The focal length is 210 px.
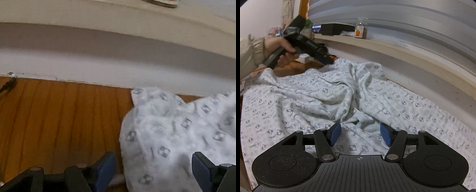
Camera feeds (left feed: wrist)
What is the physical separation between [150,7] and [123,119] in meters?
0.104

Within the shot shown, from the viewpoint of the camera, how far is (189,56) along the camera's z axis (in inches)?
9.38

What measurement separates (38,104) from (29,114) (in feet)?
0.055

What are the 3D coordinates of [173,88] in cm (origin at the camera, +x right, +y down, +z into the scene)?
(7.1, -1.0, 26.5)

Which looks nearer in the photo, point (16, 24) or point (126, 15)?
point (126, 15)

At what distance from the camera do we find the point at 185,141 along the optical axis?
0.175 meters

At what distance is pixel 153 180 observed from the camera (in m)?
0.148

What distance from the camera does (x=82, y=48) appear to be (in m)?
0.223

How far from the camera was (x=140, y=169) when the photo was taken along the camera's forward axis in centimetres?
15.6

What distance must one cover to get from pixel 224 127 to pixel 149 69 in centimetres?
10.8

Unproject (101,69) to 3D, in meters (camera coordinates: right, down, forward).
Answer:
(-0.019, -0.030, 0.240)

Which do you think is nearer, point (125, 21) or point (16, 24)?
point (125, 21)

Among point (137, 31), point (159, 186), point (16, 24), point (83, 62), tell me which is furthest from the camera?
point (83, 62)

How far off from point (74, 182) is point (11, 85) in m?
0.176

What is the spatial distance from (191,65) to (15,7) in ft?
0.665

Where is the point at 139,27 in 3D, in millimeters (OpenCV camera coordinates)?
(16, -56, 166)

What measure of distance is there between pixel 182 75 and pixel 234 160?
0.414ft

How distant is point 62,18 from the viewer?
0.156 m

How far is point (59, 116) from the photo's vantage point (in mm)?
203

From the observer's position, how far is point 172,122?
18.8cm

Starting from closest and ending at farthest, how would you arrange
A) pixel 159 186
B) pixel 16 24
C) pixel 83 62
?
pixel 159 186 → pixel 16 24 → pixel 83 62

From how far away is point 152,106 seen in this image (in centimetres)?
20.4
